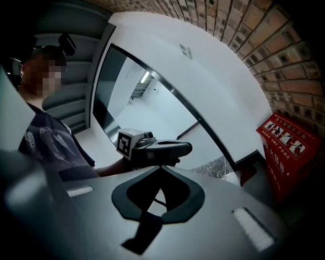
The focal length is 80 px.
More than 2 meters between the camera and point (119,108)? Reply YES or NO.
YES
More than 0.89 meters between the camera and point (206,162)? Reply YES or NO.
YES
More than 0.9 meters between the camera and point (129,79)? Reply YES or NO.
YES
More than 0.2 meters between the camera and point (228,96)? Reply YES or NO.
YES
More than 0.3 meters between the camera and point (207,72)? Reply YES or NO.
YES
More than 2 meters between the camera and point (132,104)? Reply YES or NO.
YES
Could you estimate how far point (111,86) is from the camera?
1.51 meters
